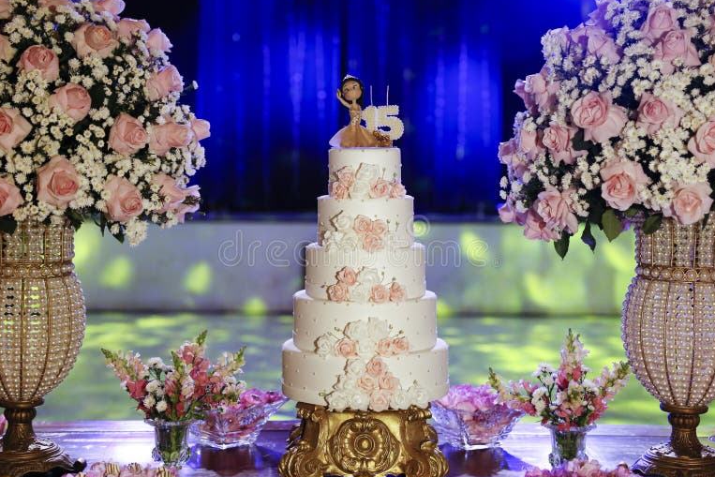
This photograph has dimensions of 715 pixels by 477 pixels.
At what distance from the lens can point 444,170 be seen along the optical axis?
991 cm

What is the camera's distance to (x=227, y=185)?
1007 cm

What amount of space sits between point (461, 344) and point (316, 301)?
4541mm

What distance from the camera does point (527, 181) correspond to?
3.41m

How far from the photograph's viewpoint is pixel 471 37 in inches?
384

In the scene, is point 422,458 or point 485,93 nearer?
point 422,458

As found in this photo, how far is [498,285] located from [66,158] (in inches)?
262

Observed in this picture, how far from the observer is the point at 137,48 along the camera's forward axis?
349 centimetres

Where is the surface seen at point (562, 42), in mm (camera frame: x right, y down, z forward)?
(716, -683, 3343)

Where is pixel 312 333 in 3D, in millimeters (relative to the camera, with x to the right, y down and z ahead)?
(-162, 341, 3449)

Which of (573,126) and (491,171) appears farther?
(491,171)

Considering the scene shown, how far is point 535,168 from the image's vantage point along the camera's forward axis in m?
3.34

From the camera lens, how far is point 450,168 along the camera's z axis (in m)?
9.91

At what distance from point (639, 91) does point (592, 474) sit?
49.0 inches

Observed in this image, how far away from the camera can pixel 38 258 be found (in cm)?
348

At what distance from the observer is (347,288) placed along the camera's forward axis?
3389 millimetres

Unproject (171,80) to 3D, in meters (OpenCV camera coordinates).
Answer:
(-0.67, -0.57, 3.46)

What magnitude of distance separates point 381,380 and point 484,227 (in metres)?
6.24

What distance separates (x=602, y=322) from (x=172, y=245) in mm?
4220

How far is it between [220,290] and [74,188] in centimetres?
635

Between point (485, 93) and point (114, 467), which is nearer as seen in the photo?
point (114, 467)
